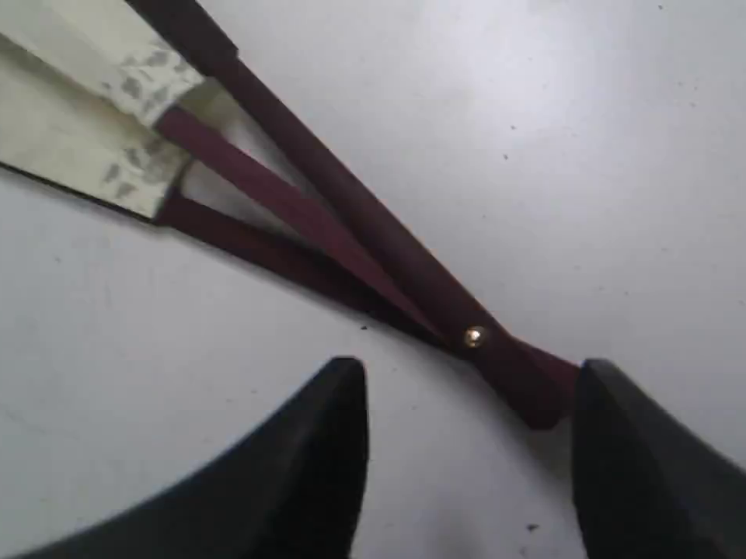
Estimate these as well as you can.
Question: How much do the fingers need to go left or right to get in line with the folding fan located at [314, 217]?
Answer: Left: 4.3 centimetres

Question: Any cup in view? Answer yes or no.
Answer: No

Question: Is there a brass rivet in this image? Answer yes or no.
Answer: Yes

